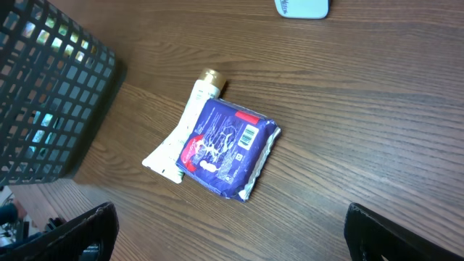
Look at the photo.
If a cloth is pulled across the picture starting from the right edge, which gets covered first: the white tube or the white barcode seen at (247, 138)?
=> The white barcode
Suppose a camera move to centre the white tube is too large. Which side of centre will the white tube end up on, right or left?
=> Right
